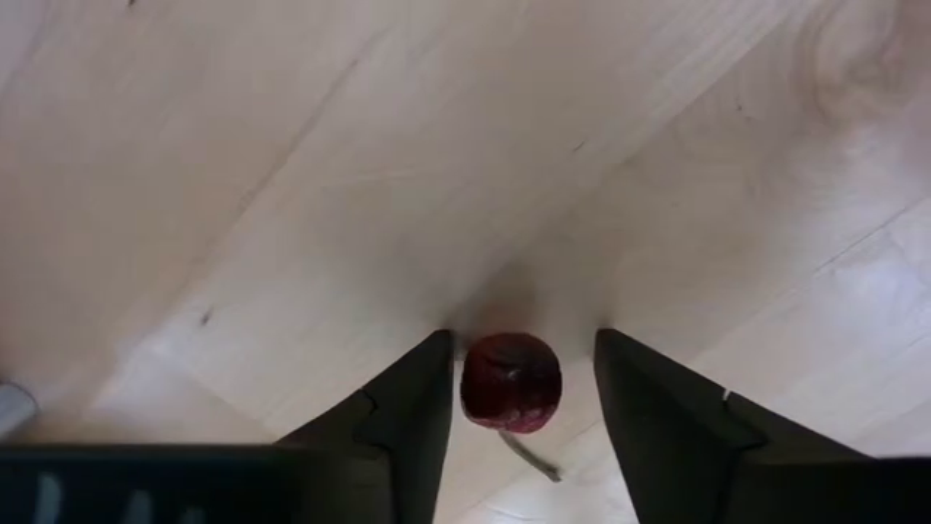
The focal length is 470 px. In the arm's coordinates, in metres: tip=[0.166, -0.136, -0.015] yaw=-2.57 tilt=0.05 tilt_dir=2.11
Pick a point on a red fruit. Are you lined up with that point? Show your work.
Red fruit: pixel (511, 382)
Where the gripper would land: (513, 348)
Gap right in the image ≈ -0.002 m
Gap up in the image ≈ 0.001 m
Image right, in the arm's axes = (cos(yaw), sin(yaw)) = (cos(-2.57), sin(-2.57)) = (-0.841, -0.541)
Image up, in the arm's axes = (-sin(yaw), cos(yaw)) = (0.541, -0.841)
Move = gap right · image right + gap up · image up = -0.002 · (-0.841, -0.541) + 0.001 · (0.541, -0.841) = (0.002, 0.000) m
Goal = tip + move = (0.166, -0.136) + (0.002, 0.000) = (0.168, -0.136) m
Length of the move = √(0.002² + 0.000²) = 0.002 m
Lined up (within 0.02 m)? 0.002 < 0.02, so yes
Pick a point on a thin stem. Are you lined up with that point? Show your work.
Thin stem: pixel (531, 459)
Where the gripper would land: (513, 348)
Gap right in the image ≈ 0.006 m
Gap up in the image ≈ -0.035 m
Image right, in the arm's axes = (cos(yaw), sin(yaw)) = (cos(-2.57), sin(-2.57)) = (-0.841, -0.541)
Image up, in the arm's axes = (-sin(yaw), cos(yaw)) = (0.541, -0.841)
Move = gap right · image right + gap up · image up = 0.006 · (-0.841, -0.541) + (-0.035) · (0.541, -0.841) = (-0.024, 0.026) m
Goal = tip + move = (0.166, -0.136) + (-0.024, 0.026) = (0.142, -0.110) m
Length of the move = √((-0.024)² + 0.026²) = 0.035 m
Lined up (within 0.02 m)? 0.035 ≥ 0.02, so no
